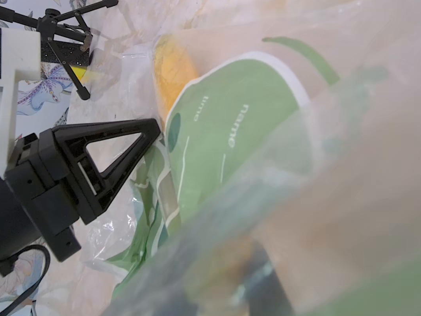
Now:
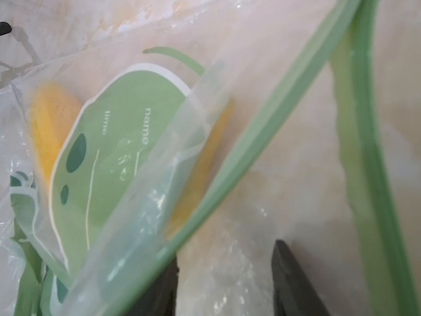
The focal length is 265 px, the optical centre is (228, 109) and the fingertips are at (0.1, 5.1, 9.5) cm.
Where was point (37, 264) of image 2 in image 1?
[148, 209]
